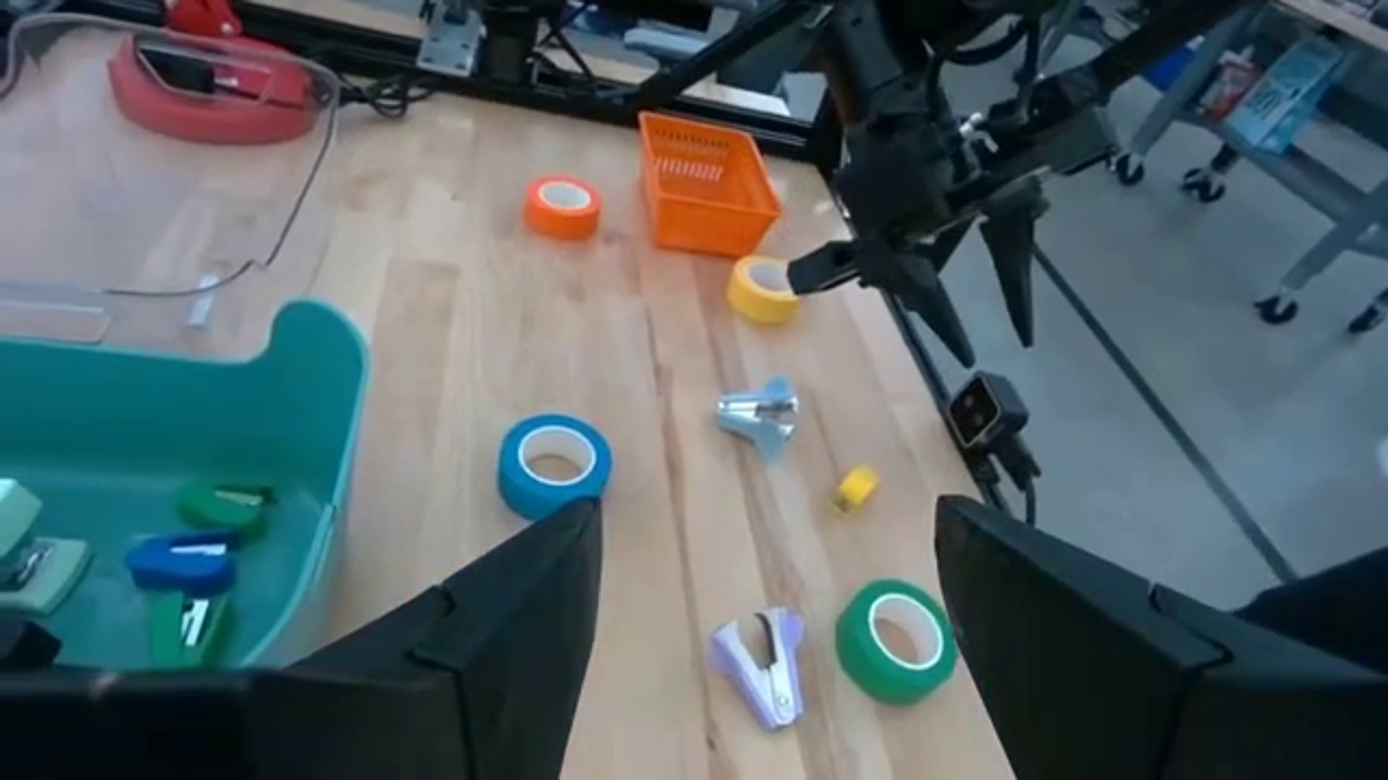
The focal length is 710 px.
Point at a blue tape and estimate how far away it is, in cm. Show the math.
Location: (547, 434)
Edges: (498, 482), (604, 442)
Size in pixels = sqrt((604 - 498)^2 + (482 - 442)^2) = 113 px
Real size: about 6.2 cm
Distance from the camera = focal length * real size / size in pixels = 710 * 6.2 / 113 = 39.0 cm
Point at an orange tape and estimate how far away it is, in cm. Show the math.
Location: (560, 198)
Edges: (528, 201), (599, 213)
Size in pixels = sqrt((599 - 528)^2 + (213 - 201)^2) = 72 px
Real size: about 5.7 cm
Distance from the camera = focal length * real size / size in pixels = 710 * 5.7 / 72 = 56.2 cm
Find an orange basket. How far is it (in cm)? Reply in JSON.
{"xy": [705, 183], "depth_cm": 69.3}
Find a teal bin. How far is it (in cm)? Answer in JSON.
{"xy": [126, 423], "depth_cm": 31.7}
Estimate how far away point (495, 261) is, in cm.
53.1
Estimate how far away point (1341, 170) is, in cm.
301.5
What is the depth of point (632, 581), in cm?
37.3
